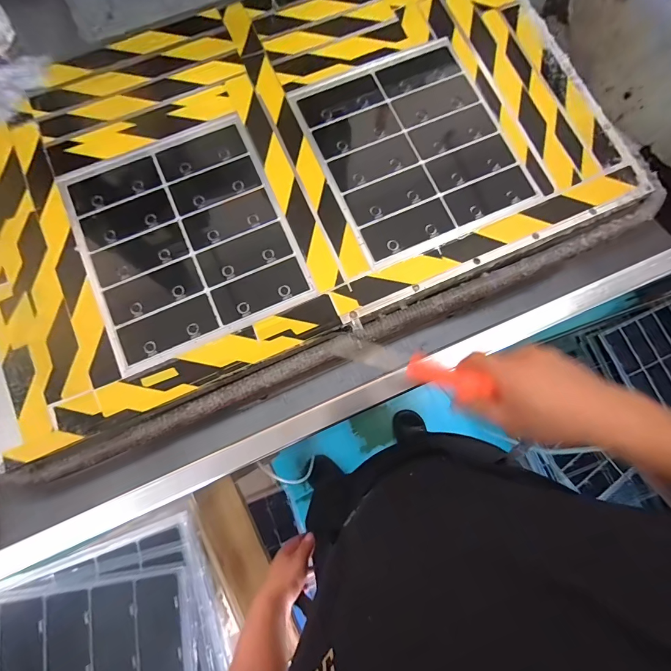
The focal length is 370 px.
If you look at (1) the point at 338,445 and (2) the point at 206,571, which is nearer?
(2) the point at 206,571

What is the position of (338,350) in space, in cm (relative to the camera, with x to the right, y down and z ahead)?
(0.5, 2.2, 52.6)

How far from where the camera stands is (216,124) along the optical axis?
1.889 ft

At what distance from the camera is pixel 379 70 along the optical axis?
60.1 cm

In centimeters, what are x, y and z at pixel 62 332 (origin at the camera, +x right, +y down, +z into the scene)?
(-37.4, -0.4, 50.9)

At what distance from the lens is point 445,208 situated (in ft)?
1.80

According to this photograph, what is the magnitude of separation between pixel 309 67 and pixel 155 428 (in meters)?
0.61

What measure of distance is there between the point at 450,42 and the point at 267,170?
1.228 feet

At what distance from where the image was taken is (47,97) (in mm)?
584

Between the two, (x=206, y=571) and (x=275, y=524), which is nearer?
(x=206, y=571)

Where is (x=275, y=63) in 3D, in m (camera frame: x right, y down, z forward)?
(-0.096, -0.444, 0.609)

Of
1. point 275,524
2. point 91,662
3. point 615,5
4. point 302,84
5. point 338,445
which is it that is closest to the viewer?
point 91,662

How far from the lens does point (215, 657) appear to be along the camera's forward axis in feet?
1.58

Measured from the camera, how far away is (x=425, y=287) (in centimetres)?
52.3

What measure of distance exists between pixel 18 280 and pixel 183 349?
25.9cm

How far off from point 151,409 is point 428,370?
0.37 meters

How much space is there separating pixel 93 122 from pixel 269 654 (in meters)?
0.77

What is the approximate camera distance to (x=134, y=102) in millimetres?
585

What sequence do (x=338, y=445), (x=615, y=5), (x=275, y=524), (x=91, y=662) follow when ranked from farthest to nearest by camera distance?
(x=338, y=445) → (x=275, y=524) → (x=615, y=5) → (x=91, y=662)

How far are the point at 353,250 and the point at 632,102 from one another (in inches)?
27.23

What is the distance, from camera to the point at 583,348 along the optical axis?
44.24 inches

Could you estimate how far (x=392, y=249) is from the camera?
53.5 centimetres

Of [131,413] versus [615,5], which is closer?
[131,413]
